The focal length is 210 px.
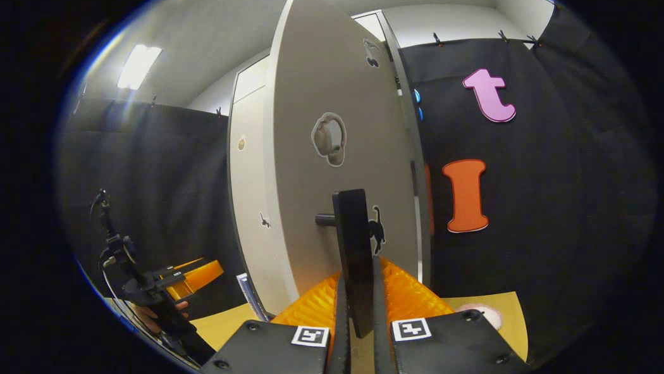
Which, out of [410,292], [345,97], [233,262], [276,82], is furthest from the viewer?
[233,262]

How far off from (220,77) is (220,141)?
1499mm

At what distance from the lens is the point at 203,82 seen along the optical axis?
6.060 ft

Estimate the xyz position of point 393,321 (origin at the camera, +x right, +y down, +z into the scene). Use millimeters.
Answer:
(25, 68, 69)

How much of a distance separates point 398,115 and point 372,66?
0.291 ft

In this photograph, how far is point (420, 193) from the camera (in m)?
0.250

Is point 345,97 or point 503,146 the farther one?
point 503,146

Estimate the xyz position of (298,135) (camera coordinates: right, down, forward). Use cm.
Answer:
(-2.5, -4.3, 14.2)

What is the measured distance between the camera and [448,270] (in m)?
0.519

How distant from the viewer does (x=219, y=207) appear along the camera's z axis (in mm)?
1064

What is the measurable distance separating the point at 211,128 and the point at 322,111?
1.279 metres

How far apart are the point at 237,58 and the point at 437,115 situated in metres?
2.199

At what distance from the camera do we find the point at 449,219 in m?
0.520

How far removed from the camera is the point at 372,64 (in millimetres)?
227

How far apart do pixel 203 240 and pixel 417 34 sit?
1.737 m

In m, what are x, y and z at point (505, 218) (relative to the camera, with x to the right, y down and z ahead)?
(0.503, 0.109, 0.427)

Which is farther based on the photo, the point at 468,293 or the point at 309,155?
the point at 468,293

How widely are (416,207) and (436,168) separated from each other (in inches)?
13.35

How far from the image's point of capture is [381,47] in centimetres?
25.9

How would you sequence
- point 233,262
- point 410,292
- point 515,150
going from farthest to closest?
1. point 233,262
2. point 515,150
3. point 410,292

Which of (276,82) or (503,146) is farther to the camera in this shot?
(503,146)

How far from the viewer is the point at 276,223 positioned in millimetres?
126

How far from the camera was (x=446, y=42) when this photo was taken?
0.468 meters
